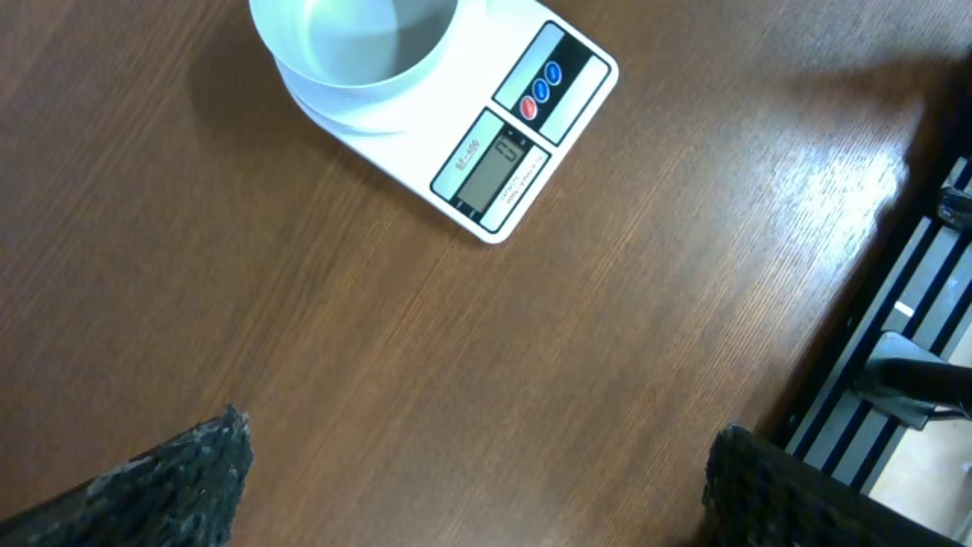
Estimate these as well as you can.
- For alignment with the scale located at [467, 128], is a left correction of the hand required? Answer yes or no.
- yes
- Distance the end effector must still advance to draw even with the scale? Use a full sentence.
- The forward distance from the fingertips along the gripper's axis to the scale is 269 mm.
